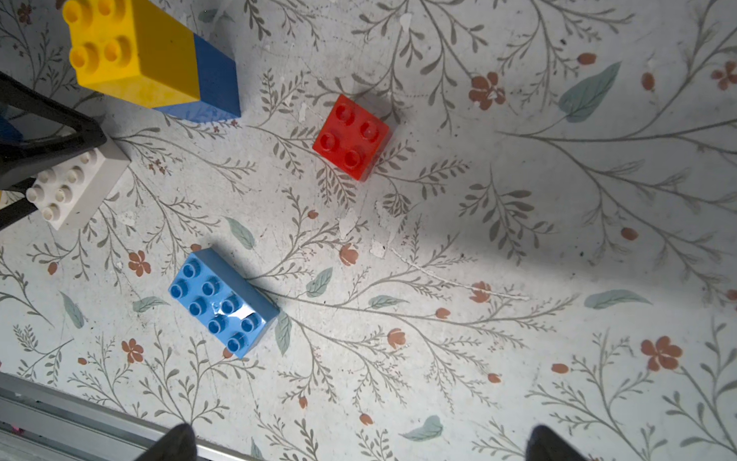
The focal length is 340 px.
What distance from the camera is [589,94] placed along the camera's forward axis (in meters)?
0.180

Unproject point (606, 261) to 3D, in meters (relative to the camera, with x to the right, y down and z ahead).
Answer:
(0.130, 0.016, 0.183)

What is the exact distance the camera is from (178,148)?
22.4 cm

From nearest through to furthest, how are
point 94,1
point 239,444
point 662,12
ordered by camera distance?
point 94,1 → point 662,12 → point 239,444

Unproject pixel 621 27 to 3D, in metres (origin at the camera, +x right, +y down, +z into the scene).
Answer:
(0.127, -0.094, 0.175)

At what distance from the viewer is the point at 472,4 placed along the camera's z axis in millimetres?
187

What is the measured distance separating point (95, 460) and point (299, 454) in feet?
0.601

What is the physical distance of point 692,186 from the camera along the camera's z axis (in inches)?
6.85

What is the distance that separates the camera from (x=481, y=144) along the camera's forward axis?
191 millimetres

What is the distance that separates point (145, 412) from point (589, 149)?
1.114 ft

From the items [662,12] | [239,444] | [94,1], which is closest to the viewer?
[94,1]

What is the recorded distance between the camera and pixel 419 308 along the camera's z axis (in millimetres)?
204

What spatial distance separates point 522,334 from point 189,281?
205 millimetres

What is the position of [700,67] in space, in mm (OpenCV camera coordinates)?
(162, -73, 170)

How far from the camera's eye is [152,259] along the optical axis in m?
0.235

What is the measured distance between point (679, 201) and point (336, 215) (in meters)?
0.184

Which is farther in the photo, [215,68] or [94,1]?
[215,68]

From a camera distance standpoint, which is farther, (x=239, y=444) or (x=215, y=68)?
(x=239, y=444)

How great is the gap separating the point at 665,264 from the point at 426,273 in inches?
4.91

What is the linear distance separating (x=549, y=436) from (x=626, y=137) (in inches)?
6.25

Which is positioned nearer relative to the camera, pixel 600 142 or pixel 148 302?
pixel 600 142

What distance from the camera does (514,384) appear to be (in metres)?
0.197

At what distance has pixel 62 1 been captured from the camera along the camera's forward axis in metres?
0.231
